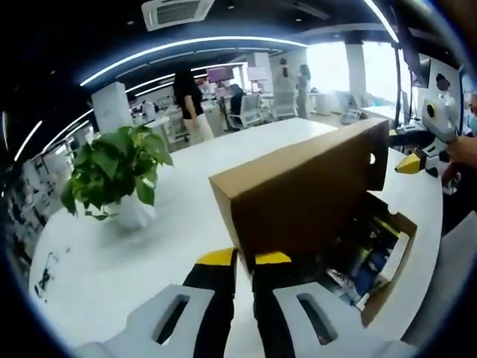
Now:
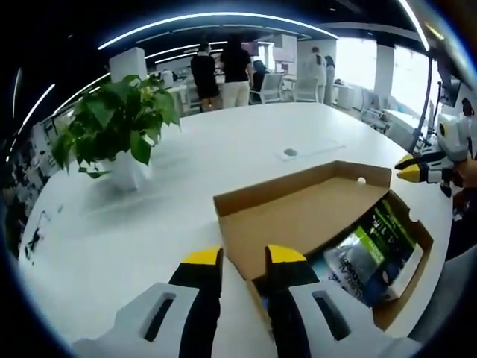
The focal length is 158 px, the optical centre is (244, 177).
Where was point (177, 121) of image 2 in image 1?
[170, 162]
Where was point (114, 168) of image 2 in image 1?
[120, 211]
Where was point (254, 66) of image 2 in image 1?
[231, 90]
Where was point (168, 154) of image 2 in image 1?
[164, 191]
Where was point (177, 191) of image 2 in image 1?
[180, 225]
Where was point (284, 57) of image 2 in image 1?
[258, 75]
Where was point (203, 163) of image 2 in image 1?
[199, 197]
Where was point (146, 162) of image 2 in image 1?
[151, 204]
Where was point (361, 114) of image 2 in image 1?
[340, 117]
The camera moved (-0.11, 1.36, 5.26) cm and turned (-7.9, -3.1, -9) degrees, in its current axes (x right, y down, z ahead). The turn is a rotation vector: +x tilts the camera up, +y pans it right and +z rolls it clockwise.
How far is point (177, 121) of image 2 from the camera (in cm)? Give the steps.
In image 1: (170, 162)
Lens distortion: too large to triangulate
Depth by eye ~ 39.9 cm
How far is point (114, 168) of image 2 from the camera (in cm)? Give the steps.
In image 1: (120, 211)
Lens distortion: too large to triangulate
Depth by eye ~ 29.6 cm
